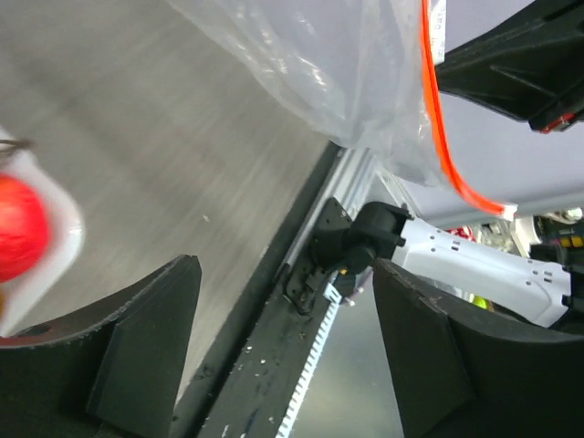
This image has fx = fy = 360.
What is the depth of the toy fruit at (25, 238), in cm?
21.7
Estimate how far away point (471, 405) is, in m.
0.070
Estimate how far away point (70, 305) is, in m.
0.323
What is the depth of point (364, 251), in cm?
45.7
